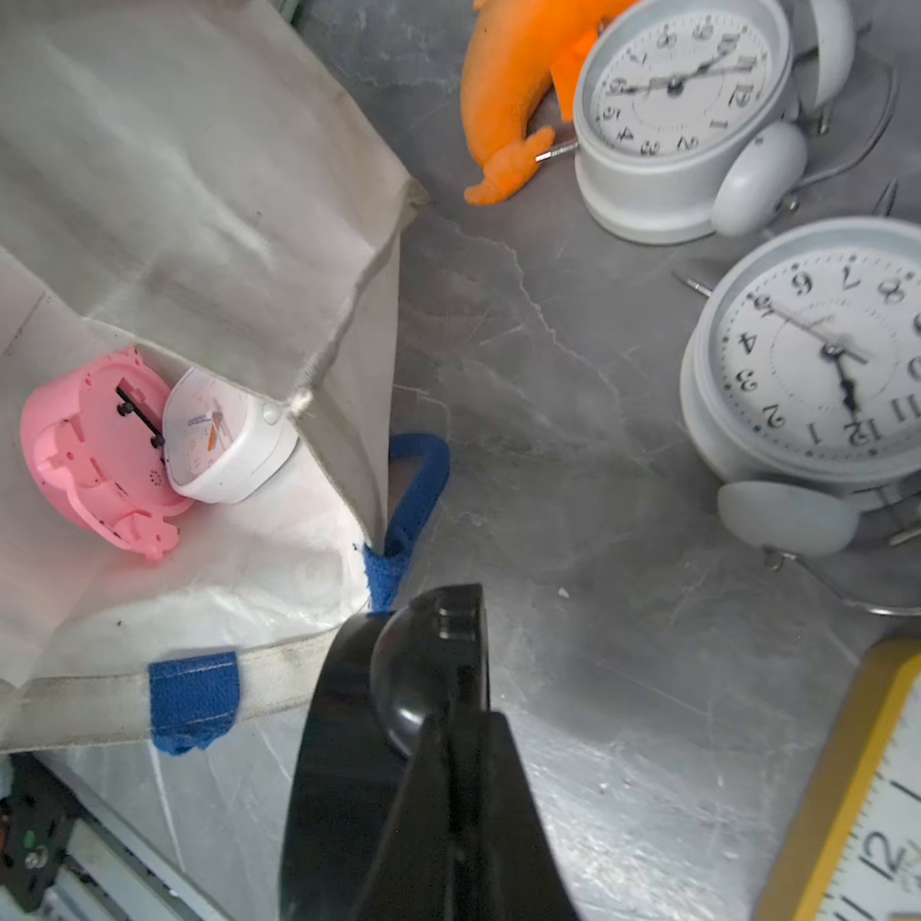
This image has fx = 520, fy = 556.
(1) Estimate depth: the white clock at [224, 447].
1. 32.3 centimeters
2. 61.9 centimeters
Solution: 1
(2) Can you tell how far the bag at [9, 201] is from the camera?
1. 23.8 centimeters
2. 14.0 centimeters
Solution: 2
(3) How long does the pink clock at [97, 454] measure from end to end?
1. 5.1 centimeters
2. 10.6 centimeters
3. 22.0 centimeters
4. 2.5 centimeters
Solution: 2
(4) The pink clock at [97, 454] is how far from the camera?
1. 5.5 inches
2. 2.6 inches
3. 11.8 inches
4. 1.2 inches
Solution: 3
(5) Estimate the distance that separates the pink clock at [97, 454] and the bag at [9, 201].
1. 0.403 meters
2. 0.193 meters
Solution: 2
